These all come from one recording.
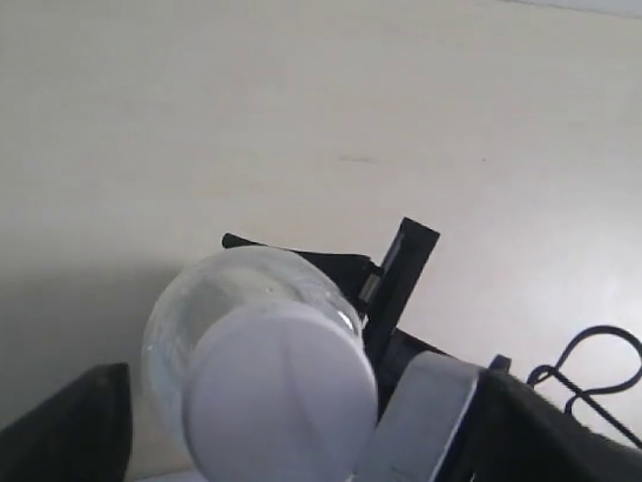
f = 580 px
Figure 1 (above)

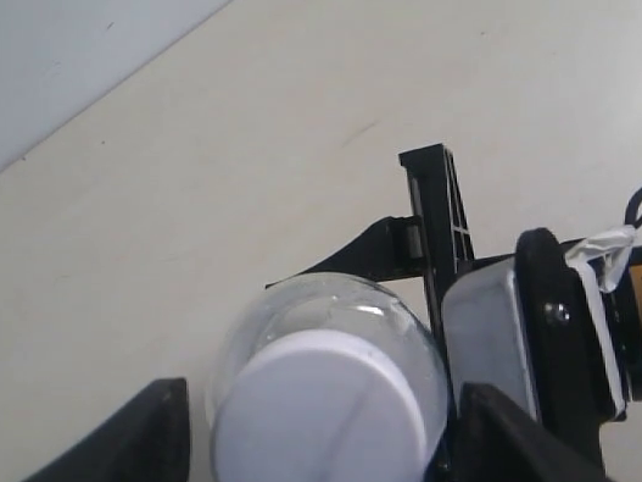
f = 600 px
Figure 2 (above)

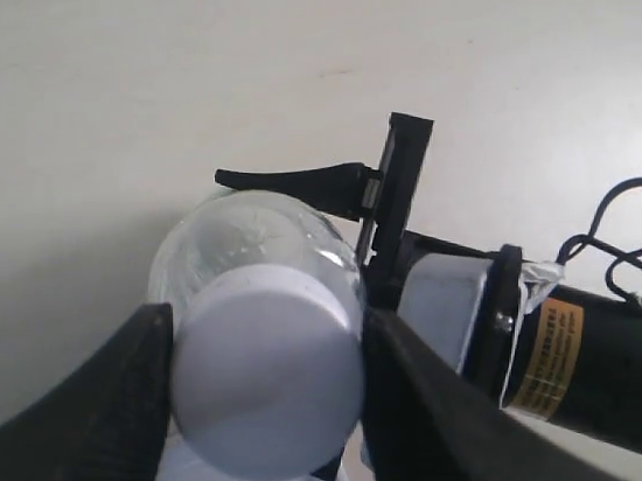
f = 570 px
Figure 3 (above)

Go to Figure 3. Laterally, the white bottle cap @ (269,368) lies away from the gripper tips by 0.1 cm left.
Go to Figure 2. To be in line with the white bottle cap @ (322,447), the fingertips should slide 0.2 cm left.
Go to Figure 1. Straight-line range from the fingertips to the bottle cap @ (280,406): 0.7 cm.
